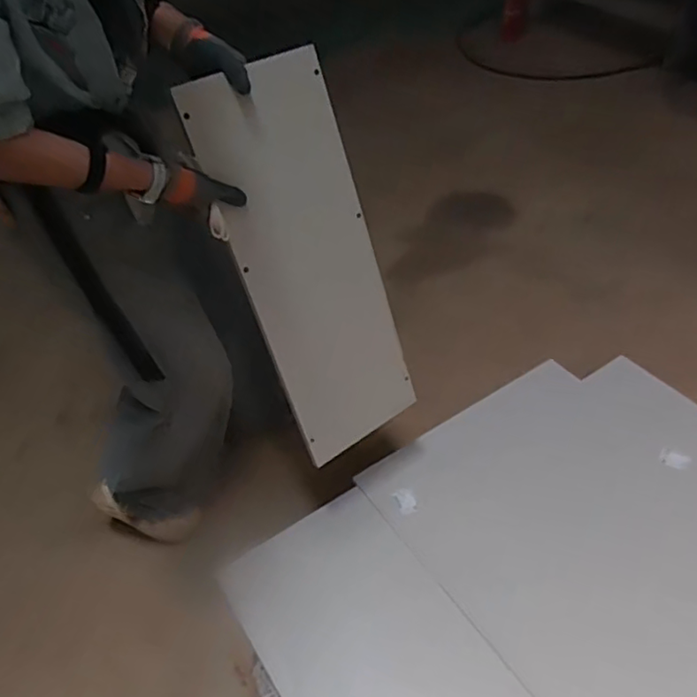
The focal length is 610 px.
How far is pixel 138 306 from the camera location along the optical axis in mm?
1074

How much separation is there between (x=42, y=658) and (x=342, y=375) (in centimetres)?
91.8

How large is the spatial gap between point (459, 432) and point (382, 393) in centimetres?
33.0

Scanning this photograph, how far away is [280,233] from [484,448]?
775 mm

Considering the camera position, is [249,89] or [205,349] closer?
[249,89]

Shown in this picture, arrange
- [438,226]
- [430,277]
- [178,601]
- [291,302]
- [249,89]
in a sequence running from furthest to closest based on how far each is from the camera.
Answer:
1. [438,226]
2. [430,277]
3. [178,601]
4. [291,302]
5. [249,89]

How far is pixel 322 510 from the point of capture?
1293 mm

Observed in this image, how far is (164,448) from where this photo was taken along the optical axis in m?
1.27

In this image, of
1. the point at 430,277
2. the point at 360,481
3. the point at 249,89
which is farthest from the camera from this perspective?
the point at 430,277

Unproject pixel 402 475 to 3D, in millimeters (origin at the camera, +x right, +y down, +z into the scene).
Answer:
(124, 294, 1418)

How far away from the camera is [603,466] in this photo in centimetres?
147.2

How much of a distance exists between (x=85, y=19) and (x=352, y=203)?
502 mm

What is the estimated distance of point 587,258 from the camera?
2.18 m

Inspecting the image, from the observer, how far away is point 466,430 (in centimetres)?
147.4

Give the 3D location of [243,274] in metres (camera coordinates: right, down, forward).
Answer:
(-0.173, -0.122, 1.007)

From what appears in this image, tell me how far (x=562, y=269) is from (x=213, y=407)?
140.0 cm

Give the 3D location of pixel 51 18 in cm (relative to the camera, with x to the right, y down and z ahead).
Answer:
(-36.0, -40.1, 74.1)

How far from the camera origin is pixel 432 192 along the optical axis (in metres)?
2.51

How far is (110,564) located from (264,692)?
0.54 m

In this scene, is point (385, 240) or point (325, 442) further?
point (385, 240)

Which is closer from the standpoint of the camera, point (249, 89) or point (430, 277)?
point (249, 89)

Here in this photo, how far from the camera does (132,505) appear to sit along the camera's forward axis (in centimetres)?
134.7

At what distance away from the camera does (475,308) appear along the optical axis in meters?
2.01
